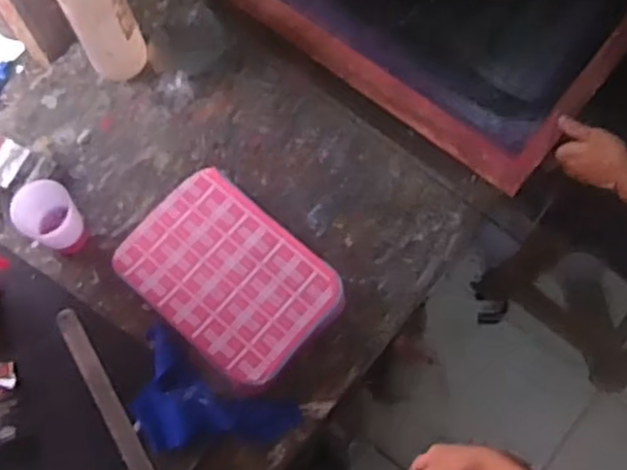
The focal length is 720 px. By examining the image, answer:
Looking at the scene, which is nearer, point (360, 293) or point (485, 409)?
point (360, 293)

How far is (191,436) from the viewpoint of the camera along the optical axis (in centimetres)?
92.0

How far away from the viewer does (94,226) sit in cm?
104.2

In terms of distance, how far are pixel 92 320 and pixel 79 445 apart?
0.554 ft

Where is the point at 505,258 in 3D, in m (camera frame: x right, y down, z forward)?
(0.441, 0.055, 1.663)

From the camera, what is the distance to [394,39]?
3.830 feet

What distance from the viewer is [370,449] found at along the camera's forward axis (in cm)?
156.5

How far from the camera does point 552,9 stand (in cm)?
113.4

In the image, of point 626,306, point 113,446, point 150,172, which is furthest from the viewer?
point 626,306

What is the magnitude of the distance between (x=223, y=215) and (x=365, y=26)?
40.3 centimetres

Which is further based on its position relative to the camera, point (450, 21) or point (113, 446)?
point (450, 21)

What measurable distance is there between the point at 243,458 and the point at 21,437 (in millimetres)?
292

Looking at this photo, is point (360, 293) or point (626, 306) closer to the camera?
point (360, 293)

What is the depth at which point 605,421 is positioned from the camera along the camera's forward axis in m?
1.628

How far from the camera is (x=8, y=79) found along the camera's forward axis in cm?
131.4

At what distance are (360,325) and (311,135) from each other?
299 millimetres

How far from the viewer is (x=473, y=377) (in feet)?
5.640

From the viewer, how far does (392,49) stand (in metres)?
1.169

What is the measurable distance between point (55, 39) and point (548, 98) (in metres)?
0.780

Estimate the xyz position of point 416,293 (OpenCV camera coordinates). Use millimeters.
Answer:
(142, 82, 998)

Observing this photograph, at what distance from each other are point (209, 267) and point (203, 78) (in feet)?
1.004

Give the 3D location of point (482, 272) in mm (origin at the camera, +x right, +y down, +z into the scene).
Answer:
(396, 90, 1701)

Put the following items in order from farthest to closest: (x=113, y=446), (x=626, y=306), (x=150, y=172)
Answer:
(x=626, y=306), (x=150, y=172), (x=113, y=446)
